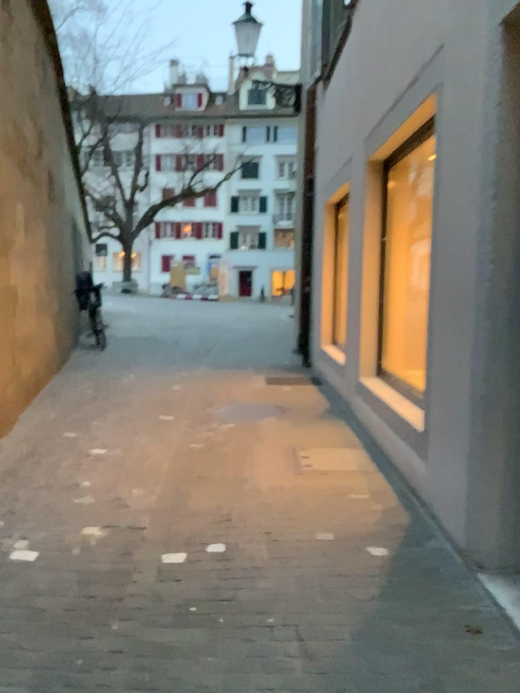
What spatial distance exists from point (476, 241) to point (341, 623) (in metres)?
1.53

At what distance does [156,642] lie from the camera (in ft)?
8.77

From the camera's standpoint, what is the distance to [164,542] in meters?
3.63

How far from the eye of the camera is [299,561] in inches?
134

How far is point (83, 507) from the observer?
4.09m

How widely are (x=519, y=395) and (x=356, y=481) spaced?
1.61 meters

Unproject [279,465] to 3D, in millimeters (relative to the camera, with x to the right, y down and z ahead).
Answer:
(120, 715, 4951)

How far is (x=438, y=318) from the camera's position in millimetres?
3412

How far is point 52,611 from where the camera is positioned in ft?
9.44

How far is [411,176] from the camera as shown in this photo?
164 inches

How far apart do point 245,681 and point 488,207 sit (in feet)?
6.40

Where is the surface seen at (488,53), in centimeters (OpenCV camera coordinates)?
(85, -110, 314)

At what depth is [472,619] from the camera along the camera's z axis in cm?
284

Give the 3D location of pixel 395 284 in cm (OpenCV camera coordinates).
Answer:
(71, -33, 437)

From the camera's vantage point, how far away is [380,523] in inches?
152

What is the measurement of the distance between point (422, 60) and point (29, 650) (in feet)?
10.3
